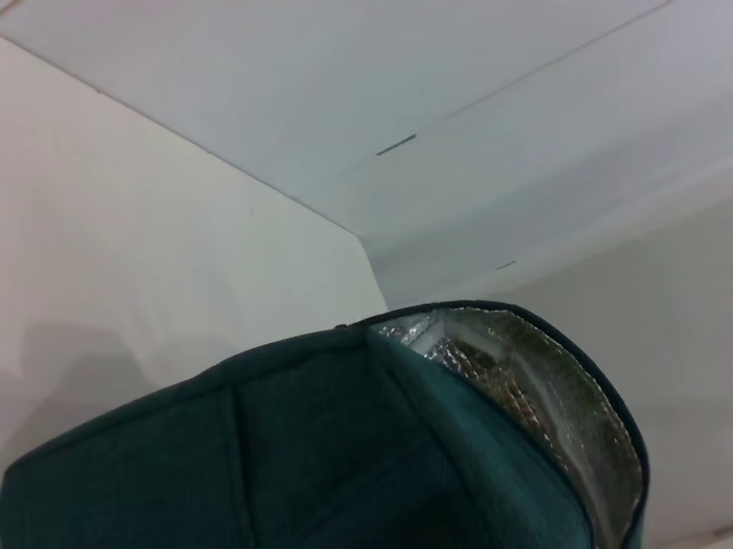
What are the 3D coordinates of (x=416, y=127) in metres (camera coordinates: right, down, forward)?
(0.054, -0.144, 0.669)

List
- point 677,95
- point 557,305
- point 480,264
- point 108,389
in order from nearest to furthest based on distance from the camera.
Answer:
point 108,389 → point 677,95 → point 480,264 → point 557,305

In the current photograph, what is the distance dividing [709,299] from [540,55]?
103.7 cm

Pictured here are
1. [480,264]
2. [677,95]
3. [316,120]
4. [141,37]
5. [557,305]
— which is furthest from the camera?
[557,305]

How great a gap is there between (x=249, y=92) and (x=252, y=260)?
0.138 meters

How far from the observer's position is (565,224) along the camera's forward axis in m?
1.212

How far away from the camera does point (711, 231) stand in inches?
57.30

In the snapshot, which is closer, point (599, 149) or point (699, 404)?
point (599, 149)

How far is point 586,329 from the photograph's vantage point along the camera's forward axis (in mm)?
1513

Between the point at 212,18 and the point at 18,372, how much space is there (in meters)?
0.245

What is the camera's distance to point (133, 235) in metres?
0.432

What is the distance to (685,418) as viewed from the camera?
1456 millimetres

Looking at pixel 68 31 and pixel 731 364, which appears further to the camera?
pixel 731 364

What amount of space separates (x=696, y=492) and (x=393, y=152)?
114.4 centimetres

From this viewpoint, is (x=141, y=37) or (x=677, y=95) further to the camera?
(x=677, y=95)

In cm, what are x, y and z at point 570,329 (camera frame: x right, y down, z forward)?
(45.9, 11.4, 152.3)

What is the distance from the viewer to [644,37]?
0.653 metres

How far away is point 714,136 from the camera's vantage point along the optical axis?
1.009m

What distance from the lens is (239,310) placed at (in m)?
0.522

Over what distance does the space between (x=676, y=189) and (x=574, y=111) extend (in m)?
0.575

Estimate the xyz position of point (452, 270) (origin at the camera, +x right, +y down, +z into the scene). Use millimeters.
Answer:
(168, -13, 1254)

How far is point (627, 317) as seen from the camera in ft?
4.903

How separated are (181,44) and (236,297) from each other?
0.183 metres
